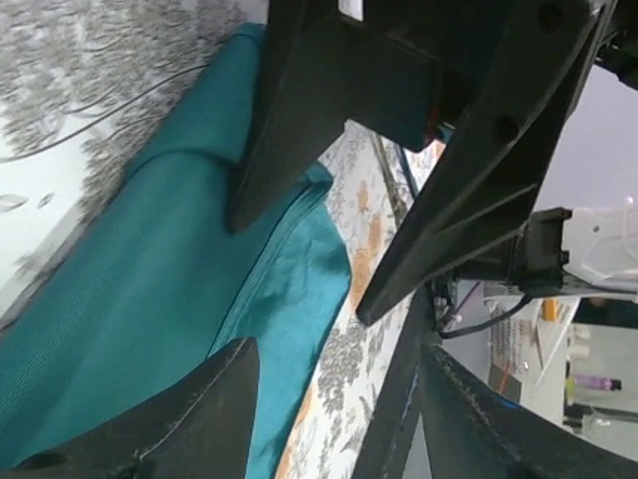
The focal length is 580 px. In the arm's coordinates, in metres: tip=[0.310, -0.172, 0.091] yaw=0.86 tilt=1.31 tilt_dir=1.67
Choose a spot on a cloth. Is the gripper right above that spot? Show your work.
Cloth: pixel (156, 288)
Where the gripper would land: (126, 333)
Offset right in the image ~ 0.013 m
Offset up in the image ~ 0.013 m
Image right, in the arm's axes = (cos(yaw), sin(yaw)) = (cos(0.86), sin(0.86)) = (0.652, 0.758)
Image up, in the arm's axes = (-sin(yaw), cos(yaw)) = (-0.758, 0.652)
Move = offset right * image right + offset up * image up = 0.013 * (0.652, 0.758) + 0.013 * (-0.758, 0.652) = (-0.001, 0.018) m
Target = tip + move = (0.310, -0.172) + (-0.001, 0.018) = (0.309, -0.154) m
Distance to move = sqrt((-0.001)**2 + 0.018**2) = 0.018 m
Lined up (within 0.02 m)? 0.018 < 0.02, so yes
